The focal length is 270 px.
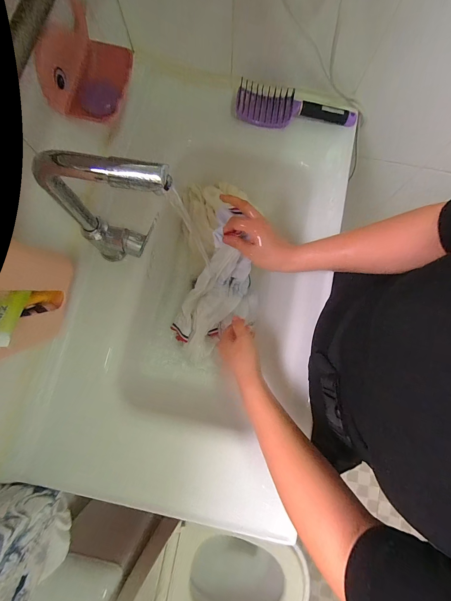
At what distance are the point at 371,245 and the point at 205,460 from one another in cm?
43.1

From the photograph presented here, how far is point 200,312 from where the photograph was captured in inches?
21.32

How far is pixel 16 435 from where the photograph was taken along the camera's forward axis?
42.0 cm

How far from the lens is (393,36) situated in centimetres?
46.7

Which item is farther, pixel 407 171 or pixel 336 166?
pixel 407 171

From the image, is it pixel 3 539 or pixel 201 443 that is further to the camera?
pixel 201 443

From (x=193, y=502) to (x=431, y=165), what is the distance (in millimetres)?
899

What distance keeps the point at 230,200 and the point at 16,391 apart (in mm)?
471

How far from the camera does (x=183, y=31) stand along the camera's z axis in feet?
1.61

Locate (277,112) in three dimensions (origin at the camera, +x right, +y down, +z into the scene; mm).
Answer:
(106, -386, 553)

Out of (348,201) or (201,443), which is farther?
(348,201)

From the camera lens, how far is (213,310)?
547 mm

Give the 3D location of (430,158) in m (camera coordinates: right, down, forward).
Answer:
(0.498, -0.346, 0.654)

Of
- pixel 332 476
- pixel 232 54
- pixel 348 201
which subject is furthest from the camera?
pixel 348 201

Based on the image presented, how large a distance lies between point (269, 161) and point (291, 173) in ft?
0.17

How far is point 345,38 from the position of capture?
47.8cm

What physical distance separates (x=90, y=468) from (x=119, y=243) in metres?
0.37

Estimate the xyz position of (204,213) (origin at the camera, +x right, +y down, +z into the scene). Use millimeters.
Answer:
(-44, -183, 568)

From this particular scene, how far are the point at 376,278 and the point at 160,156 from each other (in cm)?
47.4

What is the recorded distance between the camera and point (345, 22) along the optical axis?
45.5cm

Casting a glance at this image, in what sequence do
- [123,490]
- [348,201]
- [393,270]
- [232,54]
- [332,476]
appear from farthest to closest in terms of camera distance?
1. [348,201]
2. [232,54]
3. [123,490]
4. [393,270]
5. [332,476]

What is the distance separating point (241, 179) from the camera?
581mm

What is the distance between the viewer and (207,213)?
0.57m
